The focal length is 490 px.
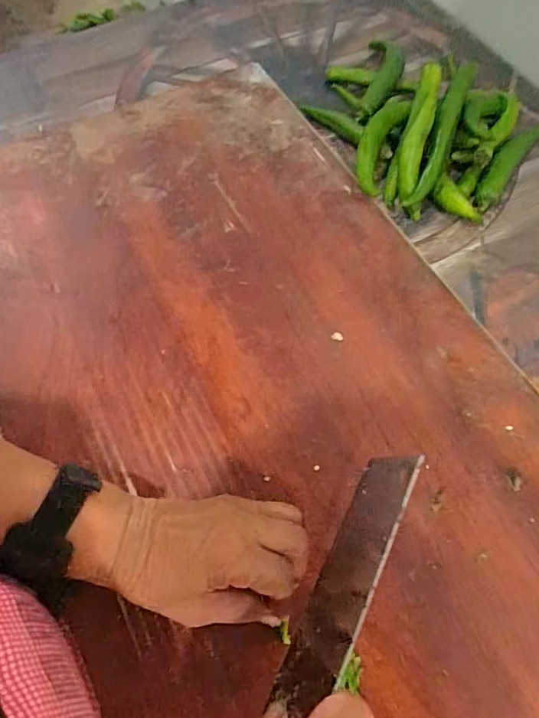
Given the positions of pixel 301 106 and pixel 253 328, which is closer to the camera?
pixel 253 328

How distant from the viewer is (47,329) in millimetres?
428

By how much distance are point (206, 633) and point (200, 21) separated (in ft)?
2.43

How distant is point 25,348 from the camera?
42.2cm

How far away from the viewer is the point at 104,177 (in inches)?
20.22

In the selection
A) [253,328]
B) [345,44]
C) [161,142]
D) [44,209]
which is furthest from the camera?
[345,44]

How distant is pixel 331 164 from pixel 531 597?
1.445ft

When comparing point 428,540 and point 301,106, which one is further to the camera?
point 301,106

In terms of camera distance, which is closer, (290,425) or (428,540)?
(428,540)

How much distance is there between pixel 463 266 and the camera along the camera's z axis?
1.598ft

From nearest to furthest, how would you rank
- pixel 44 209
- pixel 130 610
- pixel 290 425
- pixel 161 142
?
pixel 130 610 → pixel 290 425 → pixel 44 209 → pixel 161 142

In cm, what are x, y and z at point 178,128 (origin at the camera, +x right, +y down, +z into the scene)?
(-10.3, -26.2, 55.3)

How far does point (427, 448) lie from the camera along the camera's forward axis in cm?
38.0

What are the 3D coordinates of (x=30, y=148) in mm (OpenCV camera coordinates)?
(-262, -231, 531)

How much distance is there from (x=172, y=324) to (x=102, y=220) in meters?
0.14

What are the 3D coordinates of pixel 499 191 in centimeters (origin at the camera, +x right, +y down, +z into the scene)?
(24.7, -18.0, 52.2)

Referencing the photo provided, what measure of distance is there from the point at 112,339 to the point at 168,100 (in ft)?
1.09

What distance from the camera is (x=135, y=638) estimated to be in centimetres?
32.0

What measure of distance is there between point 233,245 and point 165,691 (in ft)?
1.20

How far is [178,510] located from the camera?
0.991 feet

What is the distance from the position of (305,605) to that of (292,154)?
0.45 meters

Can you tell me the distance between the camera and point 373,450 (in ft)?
1.24

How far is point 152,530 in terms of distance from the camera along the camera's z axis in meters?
0.29
